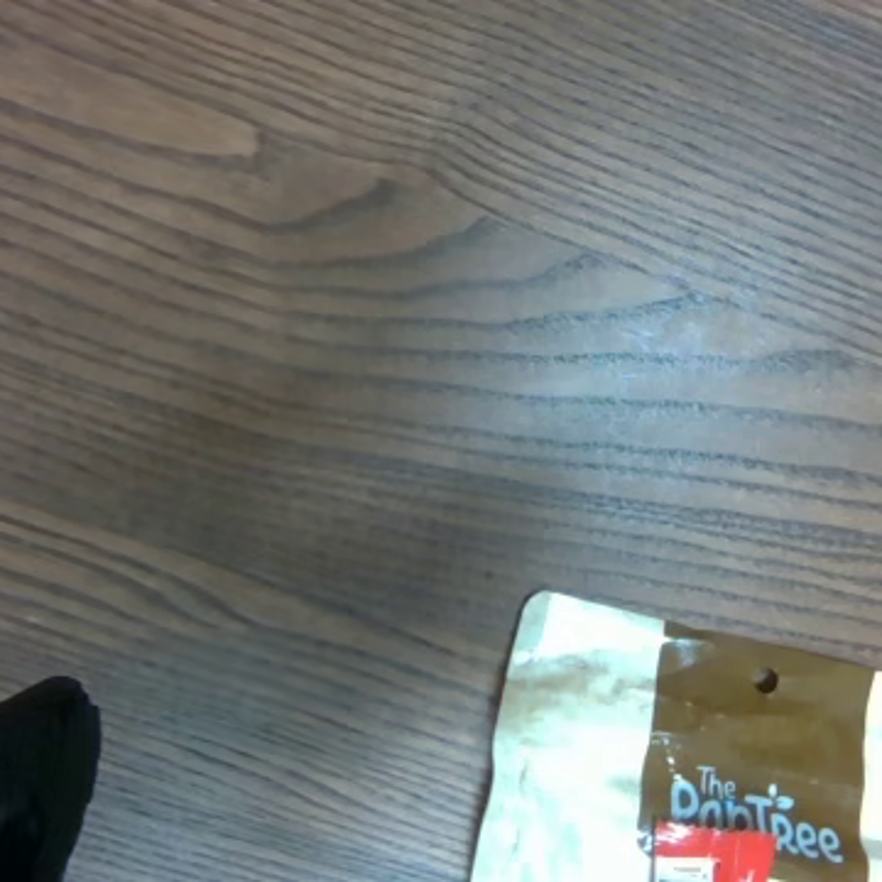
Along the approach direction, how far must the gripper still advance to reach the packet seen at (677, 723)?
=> 11.2 cm
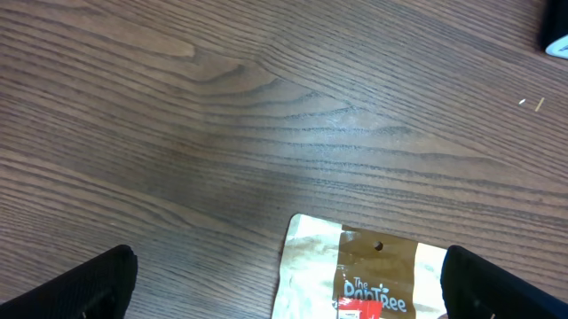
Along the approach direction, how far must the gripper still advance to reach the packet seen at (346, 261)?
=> 11.2 cm
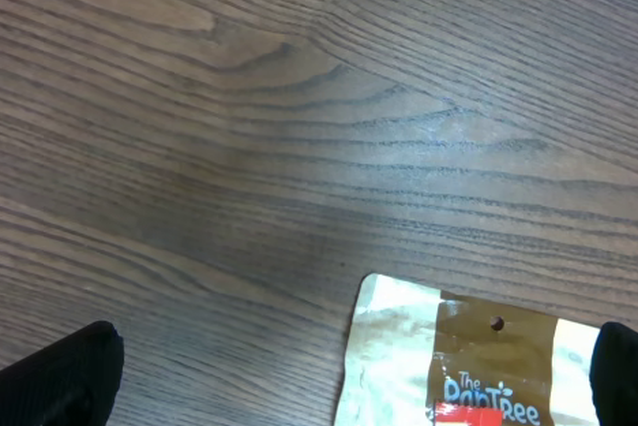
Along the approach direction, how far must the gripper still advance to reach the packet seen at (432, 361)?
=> 10.8 cm
